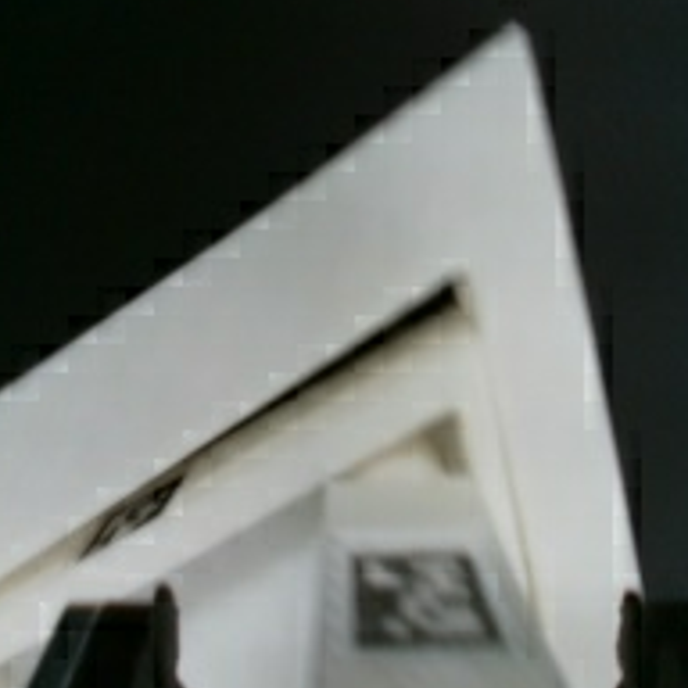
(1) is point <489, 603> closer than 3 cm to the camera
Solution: no
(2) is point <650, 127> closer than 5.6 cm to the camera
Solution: no
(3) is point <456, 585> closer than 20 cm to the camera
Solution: yes
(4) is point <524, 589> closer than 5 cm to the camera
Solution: no
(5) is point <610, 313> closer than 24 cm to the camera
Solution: yes
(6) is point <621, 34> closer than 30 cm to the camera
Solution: yes
